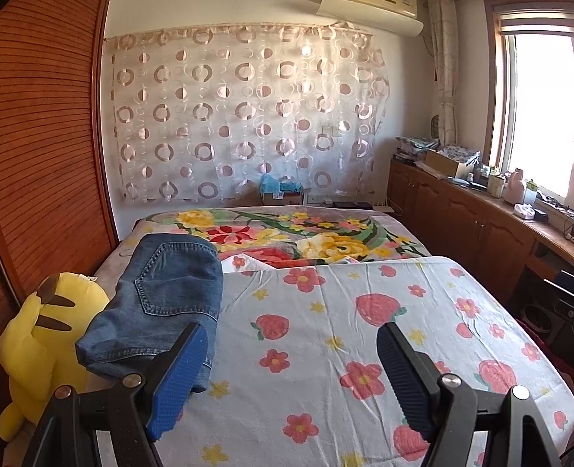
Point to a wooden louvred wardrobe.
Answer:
[39, 142]

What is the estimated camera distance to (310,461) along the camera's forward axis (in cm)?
17.9

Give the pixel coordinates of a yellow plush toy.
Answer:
(39, 345)

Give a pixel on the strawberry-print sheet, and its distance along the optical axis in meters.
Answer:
(320, 358), 0.299 meters

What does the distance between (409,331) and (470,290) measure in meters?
0.212

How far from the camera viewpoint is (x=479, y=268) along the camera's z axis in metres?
1.365

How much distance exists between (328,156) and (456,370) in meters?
2.116

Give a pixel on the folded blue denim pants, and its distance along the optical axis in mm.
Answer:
[160,302], 309 mm

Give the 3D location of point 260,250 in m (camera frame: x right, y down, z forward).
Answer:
(-0.108, 0.067, 1.088)

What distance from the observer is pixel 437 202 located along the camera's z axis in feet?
5.727

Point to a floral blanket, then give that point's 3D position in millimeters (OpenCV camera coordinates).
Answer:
(298, 237), at (53, 18, 1217)

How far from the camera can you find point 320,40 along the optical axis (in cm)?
179.1

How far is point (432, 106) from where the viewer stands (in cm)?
209.9

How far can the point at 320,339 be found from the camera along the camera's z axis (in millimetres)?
328

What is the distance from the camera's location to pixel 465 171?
5.426 feet

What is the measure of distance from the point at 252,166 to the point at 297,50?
3.500 feet

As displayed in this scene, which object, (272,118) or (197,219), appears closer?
(197,219)

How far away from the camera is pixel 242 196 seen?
87.67 inches

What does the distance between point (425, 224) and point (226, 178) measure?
1.640 metres

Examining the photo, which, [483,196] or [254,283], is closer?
[254,283]

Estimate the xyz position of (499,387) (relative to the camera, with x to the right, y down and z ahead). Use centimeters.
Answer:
(28.8, 19.8, 22.7)

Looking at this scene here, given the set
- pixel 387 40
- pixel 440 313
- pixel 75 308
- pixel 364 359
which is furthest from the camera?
pixel 387 40
